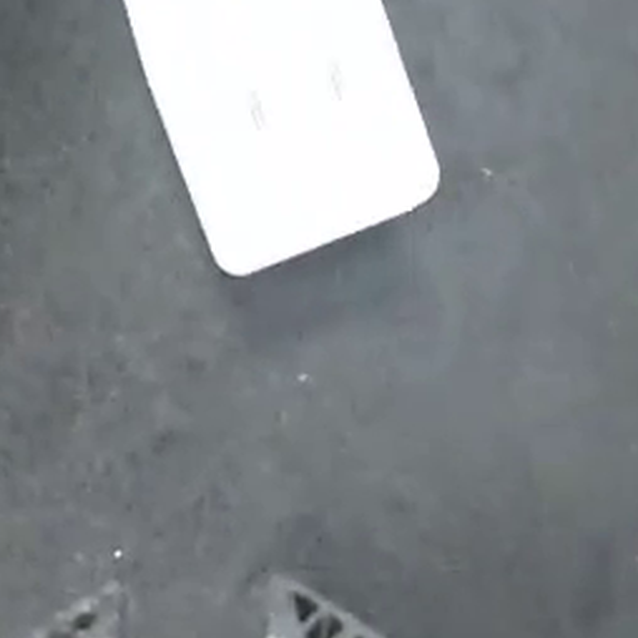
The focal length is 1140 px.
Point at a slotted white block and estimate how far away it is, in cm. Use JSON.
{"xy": [277, 79], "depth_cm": 15.2}
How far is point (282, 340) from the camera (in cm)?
17.6
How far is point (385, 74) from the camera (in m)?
0.15
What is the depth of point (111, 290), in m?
0.17
